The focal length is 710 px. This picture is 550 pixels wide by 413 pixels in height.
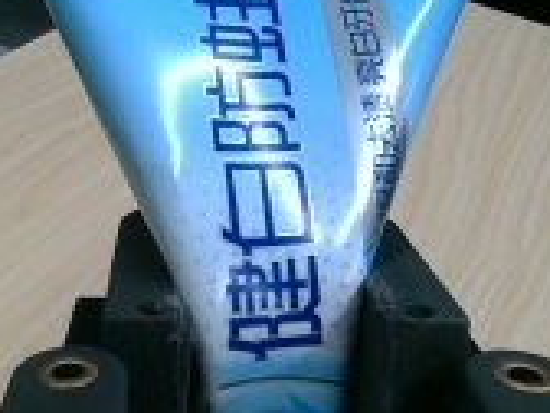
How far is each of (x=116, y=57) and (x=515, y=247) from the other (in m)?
0.299

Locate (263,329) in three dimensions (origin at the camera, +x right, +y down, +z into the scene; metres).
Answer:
(-0.002, 0.014, 0.082)

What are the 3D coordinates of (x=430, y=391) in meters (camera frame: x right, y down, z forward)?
(0.016, 0.020, 0.078)

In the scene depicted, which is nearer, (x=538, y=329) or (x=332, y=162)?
(x=332, y=162)

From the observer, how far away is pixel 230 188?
0.272 feet

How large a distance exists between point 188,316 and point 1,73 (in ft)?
1.208

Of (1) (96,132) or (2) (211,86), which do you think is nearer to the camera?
(2) (211,86)

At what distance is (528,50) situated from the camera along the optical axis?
1.676ft

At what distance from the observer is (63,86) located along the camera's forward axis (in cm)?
40.1

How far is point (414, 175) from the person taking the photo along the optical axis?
38.2cm

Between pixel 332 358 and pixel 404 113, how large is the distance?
0.031 m

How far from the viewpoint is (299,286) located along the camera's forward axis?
0.272 feet

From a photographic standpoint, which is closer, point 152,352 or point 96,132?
point 152,352

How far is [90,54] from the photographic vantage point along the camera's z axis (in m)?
0.085

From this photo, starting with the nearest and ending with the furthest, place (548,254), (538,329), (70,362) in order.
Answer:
(70,362) → (538,329) → (548,254)

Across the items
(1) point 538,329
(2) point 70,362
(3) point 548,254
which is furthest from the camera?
(3) point 548,254

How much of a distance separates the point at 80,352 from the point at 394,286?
3.6 centimetres

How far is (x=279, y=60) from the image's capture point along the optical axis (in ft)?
0.287

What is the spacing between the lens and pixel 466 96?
453 mm

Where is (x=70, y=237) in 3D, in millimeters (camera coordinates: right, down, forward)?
(-92, 14, 310)

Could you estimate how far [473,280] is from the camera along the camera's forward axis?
32.8 centimetres
